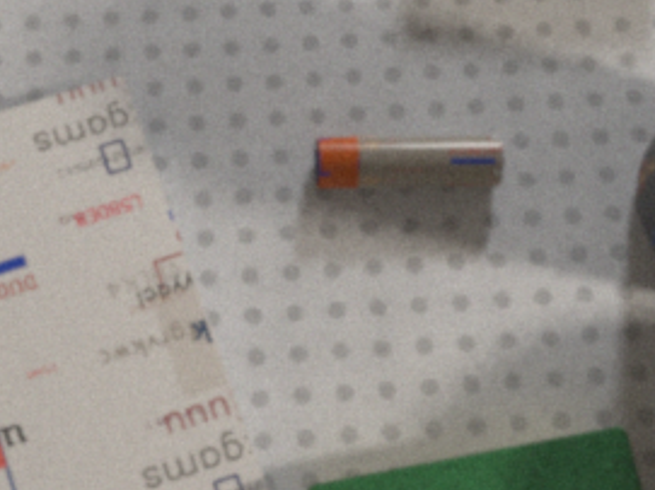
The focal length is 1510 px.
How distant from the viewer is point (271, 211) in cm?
54.0

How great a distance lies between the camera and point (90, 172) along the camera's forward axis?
0.53 meters

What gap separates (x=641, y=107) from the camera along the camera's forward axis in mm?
565

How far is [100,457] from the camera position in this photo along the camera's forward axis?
19.68 inches

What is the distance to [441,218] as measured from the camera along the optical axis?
0.55m

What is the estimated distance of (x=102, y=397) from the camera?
0.51 m

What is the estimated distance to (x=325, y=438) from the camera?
0.52 meters

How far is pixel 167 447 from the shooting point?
503mm
